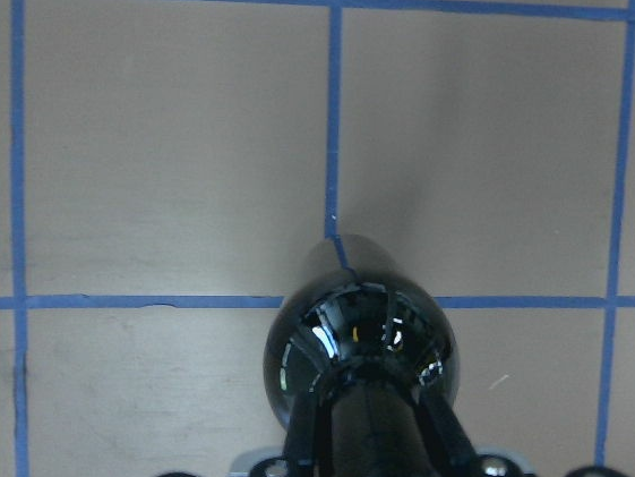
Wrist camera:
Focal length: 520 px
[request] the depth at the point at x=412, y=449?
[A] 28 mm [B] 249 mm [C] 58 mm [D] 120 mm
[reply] D
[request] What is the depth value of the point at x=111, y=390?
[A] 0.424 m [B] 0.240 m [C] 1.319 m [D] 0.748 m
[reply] A
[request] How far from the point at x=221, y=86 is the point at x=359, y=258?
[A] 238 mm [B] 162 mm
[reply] A
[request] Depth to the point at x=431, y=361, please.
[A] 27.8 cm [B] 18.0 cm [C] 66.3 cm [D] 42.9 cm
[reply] B
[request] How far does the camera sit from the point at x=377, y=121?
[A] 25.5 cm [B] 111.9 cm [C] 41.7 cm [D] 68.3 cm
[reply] C
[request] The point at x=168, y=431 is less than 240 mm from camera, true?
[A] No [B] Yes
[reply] A
